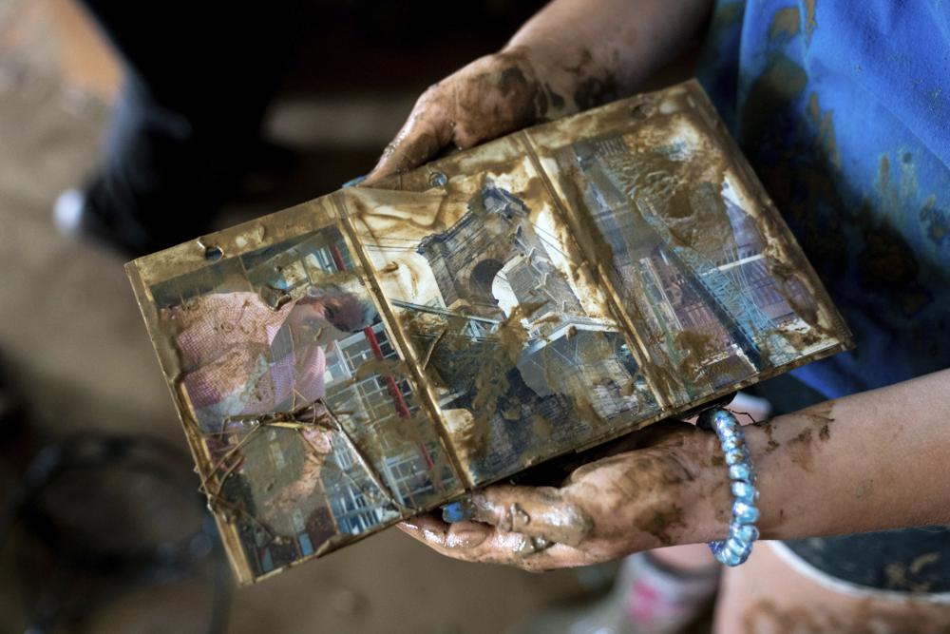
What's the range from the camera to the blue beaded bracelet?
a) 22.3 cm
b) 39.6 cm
b)
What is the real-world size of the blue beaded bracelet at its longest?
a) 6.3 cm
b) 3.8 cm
a)
